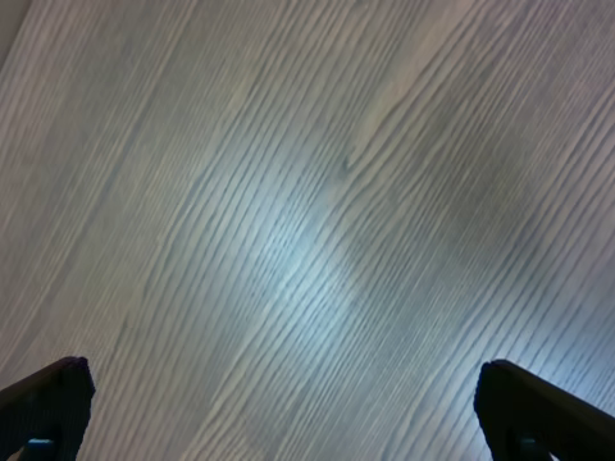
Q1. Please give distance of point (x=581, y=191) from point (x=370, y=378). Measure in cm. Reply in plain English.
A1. roughly 25 cm

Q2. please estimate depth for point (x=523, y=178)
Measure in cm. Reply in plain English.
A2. Looks like 38 cm.

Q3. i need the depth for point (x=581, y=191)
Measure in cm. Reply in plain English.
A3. Looks like 37 cm.

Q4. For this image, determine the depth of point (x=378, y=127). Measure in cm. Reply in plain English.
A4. Roughly 39 cm from the viewpoint.

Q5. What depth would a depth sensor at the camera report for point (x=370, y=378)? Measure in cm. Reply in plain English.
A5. I'd say 39 cm.

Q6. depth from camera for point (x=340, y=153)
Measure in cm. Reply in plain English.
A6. Point (x=340, y=153) sits about 39 cm away.

